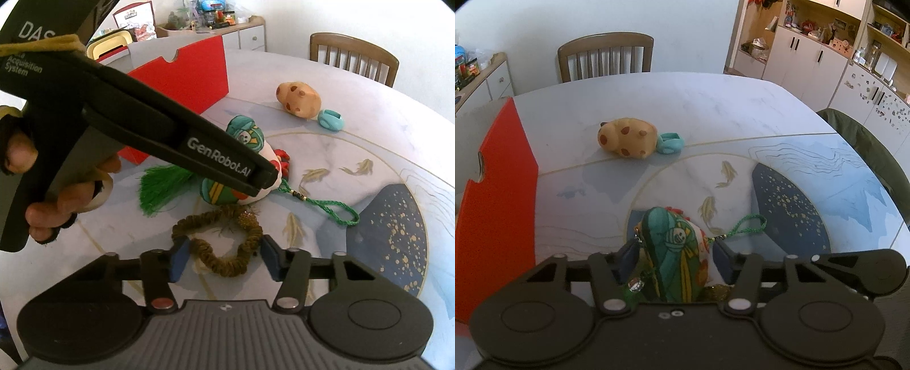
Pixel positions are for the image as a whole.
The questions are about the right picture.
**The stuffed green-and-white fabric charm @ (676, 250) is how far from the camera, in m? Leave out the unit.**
0.134

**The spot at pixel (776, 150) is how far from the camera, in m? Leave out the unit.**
0.317

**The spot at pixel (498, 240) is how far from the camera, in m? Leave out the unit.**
0.107

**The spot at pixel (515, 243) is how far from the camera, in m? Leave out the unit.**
0.132

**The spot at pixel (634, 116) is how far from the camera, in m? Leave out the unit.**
0.325

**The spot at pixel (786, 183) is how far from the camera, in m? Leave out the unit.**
0.270

